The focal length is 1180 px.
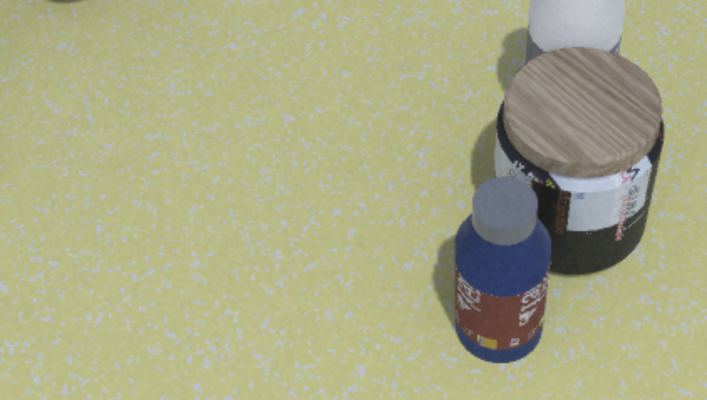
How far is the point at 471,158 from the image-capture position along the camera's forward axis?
70.8cm

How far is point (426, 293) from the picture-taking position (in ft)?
2.147

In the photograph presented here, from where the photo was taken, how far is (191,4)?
0.803 meters

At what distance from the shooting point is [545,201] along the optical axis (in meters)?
0.602

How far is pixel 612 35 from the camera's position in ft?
2.059

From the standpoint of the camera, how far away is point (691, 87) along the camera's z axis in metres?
0.728

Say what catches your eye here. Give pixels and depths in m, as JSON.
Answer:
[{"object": "bottle", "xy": [501, 271], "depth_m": 0.560}]

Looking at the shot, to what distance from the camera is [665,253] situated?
25.95 inches
